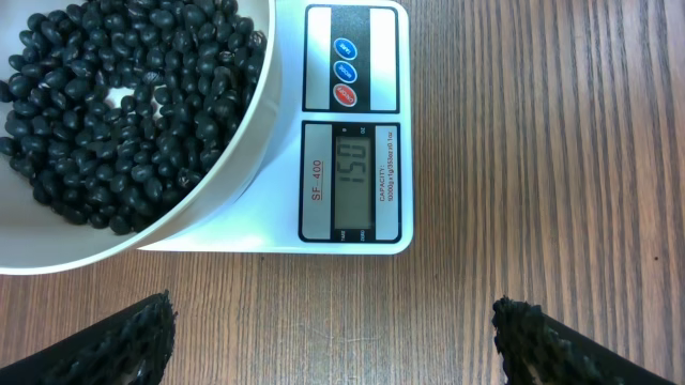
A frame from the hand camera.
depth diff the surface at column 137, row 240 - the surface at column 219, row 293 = -10.0 cm
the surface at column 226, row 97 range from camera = 16.3 cm
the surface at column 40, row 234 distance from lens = 14.8 cm
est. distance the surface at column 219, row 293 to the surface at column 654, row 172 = 26.5 cm
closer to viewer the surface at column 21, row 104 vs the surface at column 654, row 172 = the surface at column 21, row 104
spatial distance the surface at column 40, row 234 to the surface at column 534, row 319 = 18.9 cm
